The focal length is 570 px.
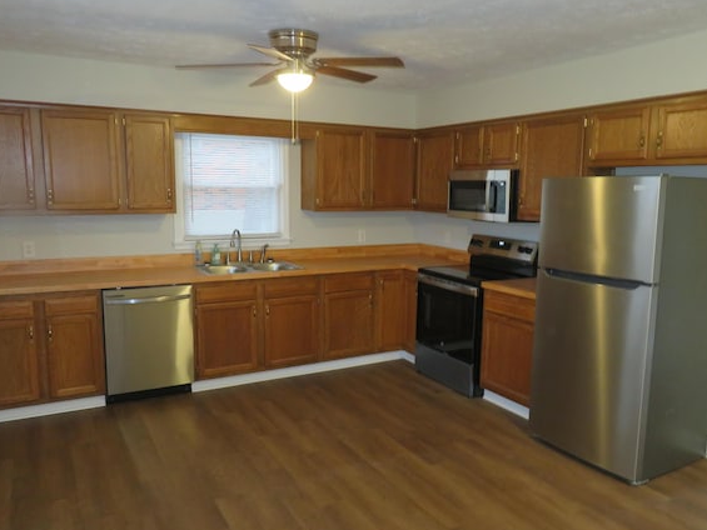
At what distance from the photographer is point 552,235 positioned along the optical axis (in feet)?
11.0

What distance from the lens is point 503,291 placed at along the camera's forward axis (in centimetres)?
394

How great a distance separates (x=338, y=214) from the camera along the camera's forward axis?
17.8 ft

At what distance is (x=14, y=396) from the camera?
3.81 metres

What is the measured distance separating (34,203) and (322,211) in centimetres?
224

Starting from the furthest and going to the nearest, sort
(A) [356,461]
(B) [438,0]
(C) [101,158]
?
(C) [101,158]
(A) [356,461]
(B) [438,0]

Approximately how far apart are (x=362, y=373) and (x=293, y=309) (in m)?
0.83

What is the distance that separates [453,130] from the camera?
497 centimetres

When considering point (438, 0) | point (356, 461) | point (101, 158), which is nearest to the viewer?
point (438, 0)

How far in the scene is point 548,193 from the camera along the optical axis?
339cm

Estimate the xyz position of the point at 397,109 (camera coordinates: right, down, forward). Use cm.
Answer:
(42, -149, 546)

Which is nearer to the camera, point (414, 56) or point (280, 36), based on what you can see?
point (280, 36)

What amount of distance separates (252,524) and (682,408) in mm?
2408

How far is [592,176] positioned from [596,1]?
1.05 metres

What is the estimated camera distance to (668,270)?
2925 millimetres

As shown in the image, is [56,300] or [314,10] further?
[56,300]

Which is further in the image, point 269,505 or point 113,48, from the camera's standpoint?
point 113,48

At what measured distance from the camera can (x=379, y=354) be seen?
5.15 meters

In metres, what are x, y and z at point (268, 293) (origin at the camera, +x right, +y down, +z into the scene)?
(-0.67, 0.22, 4.51)

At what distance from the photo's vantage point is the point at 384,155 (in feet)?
17.4

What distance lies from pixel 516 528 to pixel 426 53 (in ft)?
9.45

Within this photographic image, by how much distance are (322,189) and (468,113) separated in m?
1.42

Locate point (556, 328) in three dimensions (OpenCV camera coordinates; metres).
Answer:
(1.21, 0.38, 3.37)
